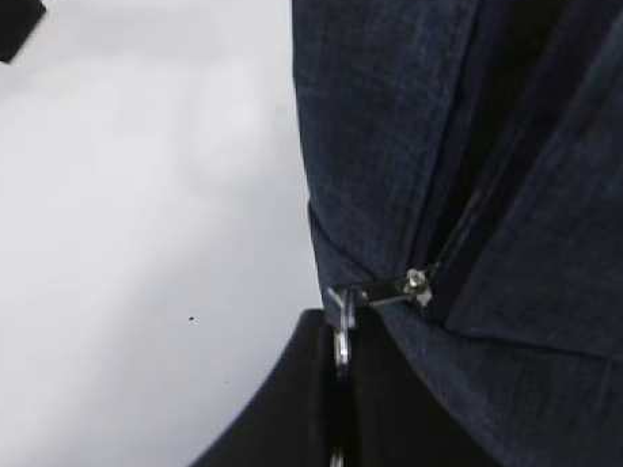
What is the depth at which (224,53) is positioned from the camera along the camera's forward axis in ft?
1.570

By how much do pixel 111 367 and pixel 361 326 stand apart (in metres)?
0.225

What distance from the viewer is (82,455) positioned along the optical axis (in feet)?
0.914

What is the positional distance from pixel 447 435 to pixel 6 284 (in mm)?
341

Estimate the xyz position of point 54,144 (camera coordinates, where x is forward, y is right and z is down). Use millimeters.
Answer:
(458, -172, -60)

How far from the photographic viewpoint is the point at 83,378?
12.08 inches

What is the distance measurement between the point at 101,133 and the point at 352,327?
38.1cm

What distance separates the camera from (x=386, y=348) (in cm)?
10.1

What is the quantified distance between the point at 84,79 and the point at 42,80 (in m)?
0.043

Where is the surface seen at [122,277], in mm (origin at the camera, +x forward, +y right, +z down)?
(346, -96, 22)

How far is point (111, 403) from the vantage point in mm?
292

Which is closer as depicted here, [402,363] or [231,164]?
[402,363]

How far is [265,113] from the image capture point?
0.411 meters

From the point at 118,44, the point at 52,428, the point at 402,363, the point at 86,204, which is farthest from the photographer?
the point at 118,44

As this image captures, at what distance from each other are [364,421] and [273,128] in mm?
327

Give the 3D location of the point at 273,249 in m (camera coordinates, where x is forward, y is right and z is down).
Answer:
(0.327, -0.019, 0.008)

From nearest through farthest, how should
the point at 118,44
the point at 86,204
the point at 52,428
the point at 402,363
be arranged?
the point at 402,363, the point at 52,428, the point at 86,204, the point at 118,44

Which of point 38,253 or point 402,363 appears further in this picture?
point 38,253

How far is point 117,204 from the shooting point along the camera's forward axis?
390 mm

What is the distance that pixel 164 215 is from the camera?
371mm

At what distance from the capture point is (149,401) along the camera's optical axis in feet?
0.941

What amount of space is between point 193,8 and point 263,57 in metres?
0.125
